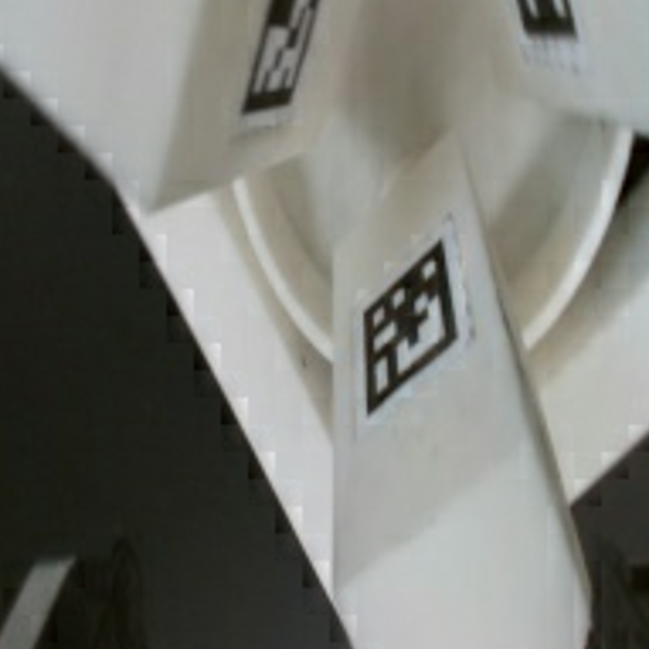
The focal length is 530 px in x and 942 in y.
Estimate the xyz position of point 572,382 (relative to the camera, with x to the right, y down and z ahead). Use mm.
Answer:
(64, 8, 138)

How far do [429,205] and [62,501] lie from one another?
0.537 ft

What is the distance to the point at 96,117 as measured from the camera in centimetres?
7.7

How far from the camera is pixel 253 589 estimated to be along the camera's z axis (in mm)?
208

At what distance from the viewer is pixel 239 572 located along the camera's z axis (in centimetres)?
20.8

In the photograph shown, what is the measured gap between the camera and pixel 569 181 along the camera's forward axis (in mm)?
143

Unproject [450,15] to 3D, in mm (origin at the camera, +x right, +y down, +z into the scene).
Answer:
(34, -47, 143)

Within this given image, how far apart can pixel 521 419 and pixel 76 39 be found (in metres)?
0.072

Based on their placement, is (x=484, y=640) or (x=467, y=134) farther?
(x=467, y=134)

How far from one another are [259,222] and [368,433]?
0.195ft

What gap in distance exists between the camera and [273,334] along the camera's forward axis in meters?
0.150

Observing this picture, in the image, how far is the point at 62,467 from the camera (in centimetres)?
21.1

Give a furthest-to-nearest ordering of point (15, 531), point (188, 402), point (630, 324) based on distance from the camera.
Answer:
point (15, 531) > point (188, 402) > point (630, 324)

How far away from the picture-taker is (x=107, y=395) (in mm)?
200

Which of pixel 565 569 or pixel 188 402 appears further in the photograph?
pixel 188 402

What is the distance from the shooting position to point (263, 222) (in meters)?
0.150

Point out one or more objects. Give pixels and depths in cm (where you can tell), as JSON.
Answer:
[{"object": "tagged leg", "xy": [416, 344], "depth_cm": 10.7}, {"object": "round seat disc", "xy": [494, 225]}]

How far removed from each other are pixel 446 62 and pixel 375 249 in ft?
0.123
